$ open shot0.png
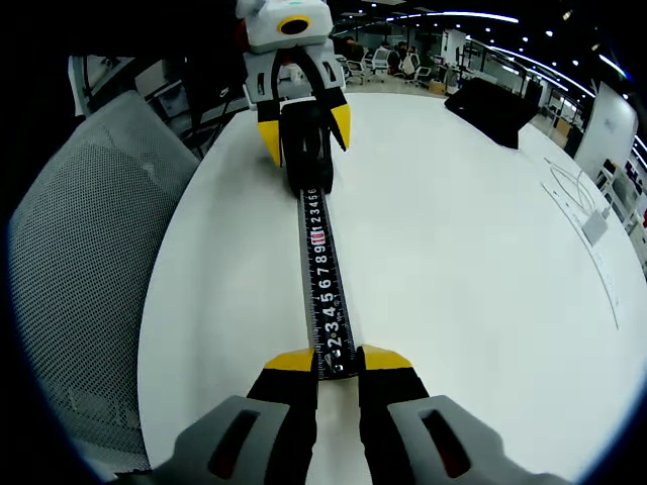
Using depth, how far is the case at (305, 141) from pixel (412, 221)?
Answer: 119 millimetres.
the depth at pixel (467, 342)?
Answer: 118 millimetres.
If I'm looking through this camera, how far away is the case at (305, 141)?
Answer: 169 millimetres.
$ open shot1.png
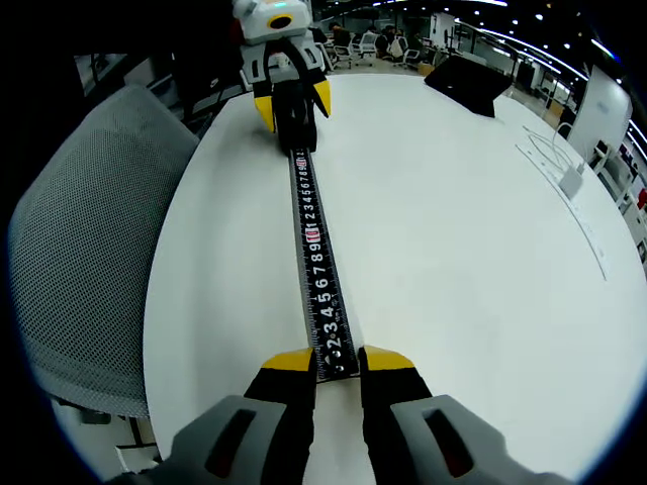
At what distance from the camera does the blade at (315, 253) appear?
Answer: 154 millimetres.
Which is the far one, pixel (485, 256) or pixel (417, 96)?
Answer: Pixel (417, 96).
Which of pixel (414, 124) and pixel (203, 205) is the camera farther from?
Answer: Pixel (414, 124).
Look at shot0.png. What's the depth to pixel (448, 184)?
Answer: 216 millimetres.
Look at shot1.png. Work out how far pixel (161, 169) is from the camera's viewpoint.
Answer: 235 millimetres.
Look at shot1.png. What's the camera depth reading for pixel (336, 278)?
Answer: 143 millimetres.
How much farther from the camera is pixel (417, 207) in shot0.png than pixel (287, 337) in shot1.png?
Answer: 62 millimetres.
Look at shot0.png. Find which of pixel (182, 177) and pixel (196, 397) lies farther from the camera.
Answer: Pixel (182, 177).
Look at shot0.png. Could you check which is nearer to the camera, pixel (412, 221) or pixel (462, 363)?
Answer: Pixel (462, 363).
